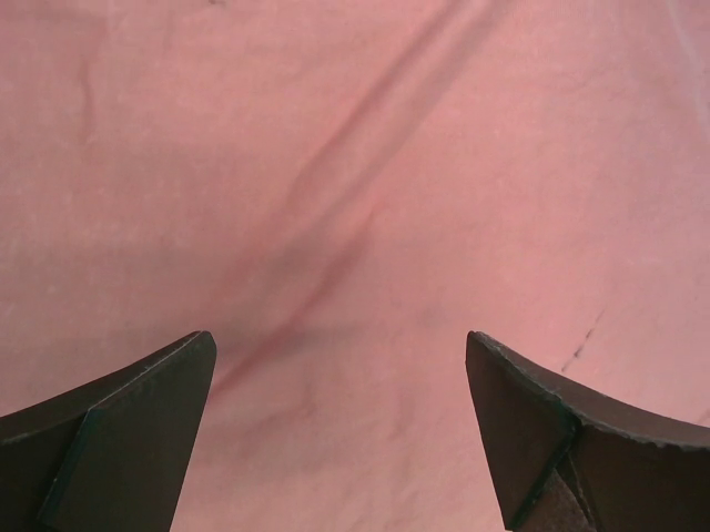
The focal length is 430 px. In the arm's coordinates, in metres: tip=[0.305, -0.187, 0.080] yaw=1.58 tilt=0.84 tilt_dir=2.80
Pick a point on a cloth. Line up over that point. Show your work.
Cloth: pixel (344, 185)
Spot straight below the gripper: (292, 308)
Error right in the picture ≈ 0.028 m
Error up in the picture ≈ 0.063 m
Picture right, in the arm's axes = (cos(yaw), sin(yaw)) = (cos(1.58), sin(1.58)) = (-0.009, 1.000)
Picture up, in the arm's axes = (-sin(yaw), cos(yaw)) = (-1.000, -0.009)
Move = error right · picture right + error up · picture up = 0.028 · (-0.009, 1.000) + 0.063 · (-1.000, -0.009) = (-0.063, 0.027) m
Target = tip + move = (0.305, -0.187) + (-0.063, 0.027) = (0.242, -0.160) m
Length of the move = √((-0.063)² + 0.027²) = 0.069 m
Lined up already (within 0.02 m)? 0.069 ≥ 0.02, so no
